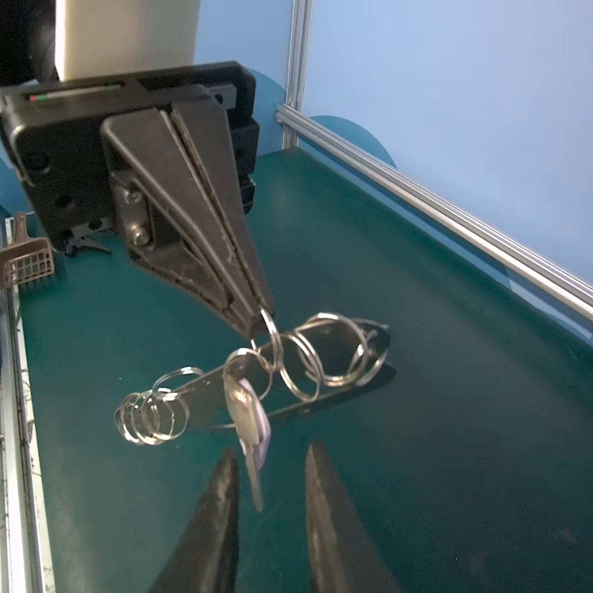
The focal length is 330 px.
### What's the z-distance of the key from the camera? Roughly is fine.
approximately 10cm

